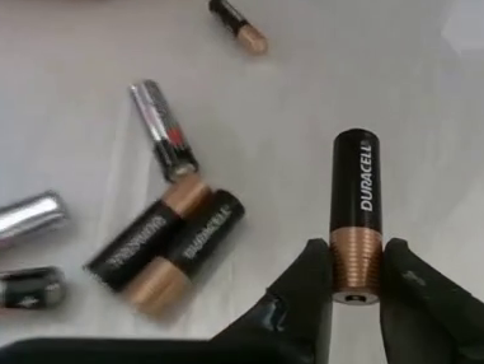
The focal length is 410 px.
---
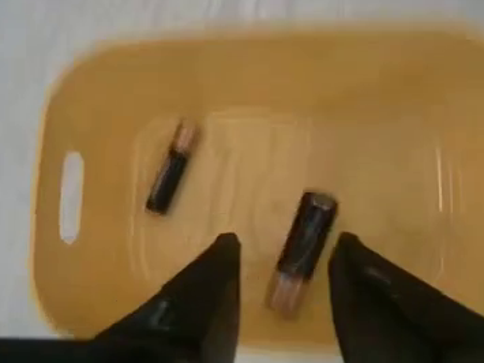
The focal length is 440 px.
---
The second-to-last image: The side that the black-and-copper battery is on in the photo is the right.
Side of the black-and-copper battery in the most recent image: right.
